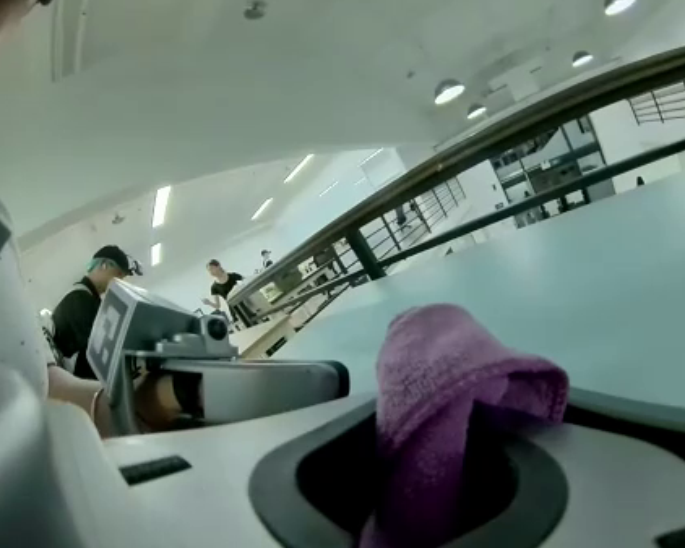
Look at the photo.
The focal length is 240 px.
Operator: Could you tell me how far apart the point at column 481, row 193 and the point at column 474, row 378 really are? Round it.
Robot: ~708 centimetres
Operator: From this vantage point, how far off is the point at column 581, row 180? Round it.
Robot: ~41 centimetres
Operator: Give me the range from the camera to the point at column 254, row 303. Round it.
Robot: ~205 centimetres
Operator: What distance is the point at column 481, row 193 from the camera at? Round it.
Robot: ~571 centimetres
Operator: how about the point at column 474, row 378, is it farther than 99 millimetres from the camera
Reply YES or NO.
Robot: NO
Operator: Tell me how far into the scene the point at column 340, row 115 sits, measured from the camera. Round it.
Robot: ~326 centimetres
